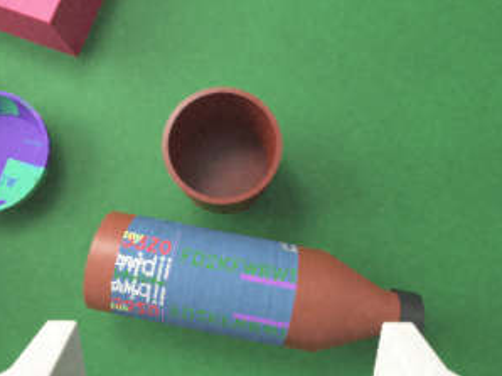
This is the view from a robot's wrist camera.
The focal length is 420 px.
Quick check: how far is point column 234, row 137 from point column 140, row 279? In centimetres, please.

11.4 cm

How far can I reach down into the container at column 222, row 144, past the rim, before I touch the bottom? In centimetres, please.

5.4 cm

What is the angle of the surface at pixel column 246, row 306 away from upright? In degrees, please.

74°

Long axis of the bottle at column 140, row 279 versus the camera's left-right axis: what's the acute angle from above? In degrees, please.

10°

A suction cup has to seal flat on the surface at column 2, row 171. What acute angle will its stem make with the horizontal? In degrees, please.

90°

